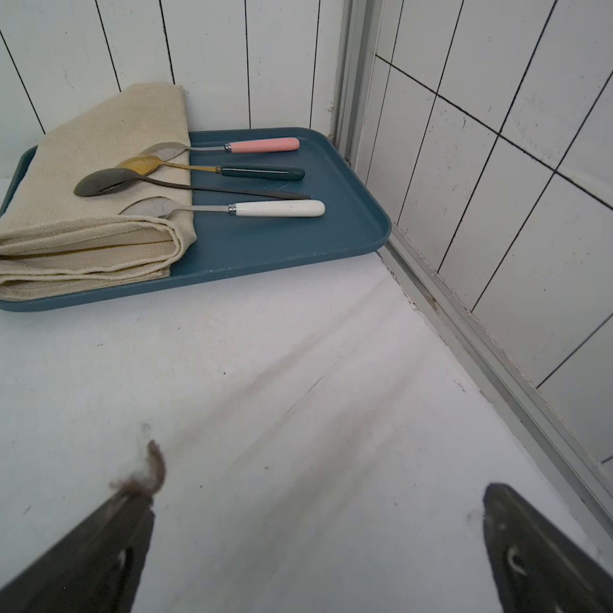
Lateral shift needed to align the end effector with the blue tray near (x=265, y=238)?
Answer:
5.3 centimetres to the left
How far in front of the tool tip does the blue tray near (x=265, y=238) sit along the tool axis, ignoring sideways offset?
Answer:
23.5 centimetres
